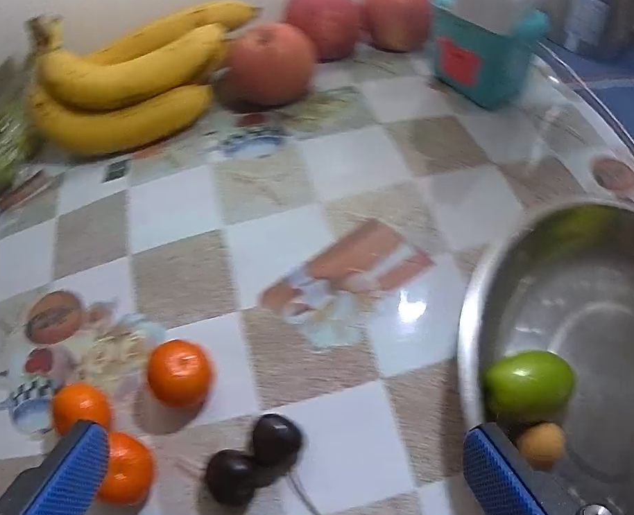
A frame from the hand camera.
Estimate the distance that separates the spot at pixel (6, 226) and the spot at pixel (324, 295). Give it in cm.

28

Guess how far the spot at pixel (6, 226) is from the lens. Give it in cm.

30

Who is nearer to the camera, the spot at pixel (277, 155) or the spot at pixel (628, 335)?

spot at pixel (628, 335)

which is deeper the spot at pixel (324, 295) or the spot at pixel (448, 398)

spot at pixel (324, 295)

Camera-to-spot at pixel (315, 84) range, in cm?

36

